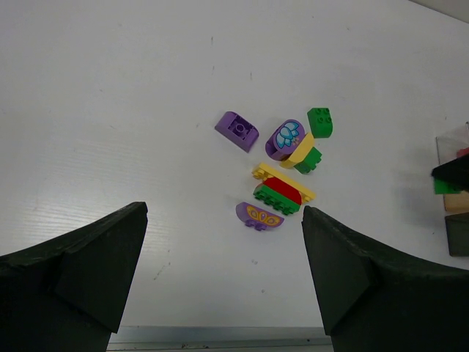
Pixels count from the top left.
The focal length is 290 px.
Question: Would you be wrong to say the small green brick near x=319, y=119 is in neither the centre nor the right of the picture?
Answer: yes

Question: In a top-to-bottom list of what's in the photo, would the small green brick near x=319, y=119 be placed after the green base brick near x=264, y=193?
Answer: no

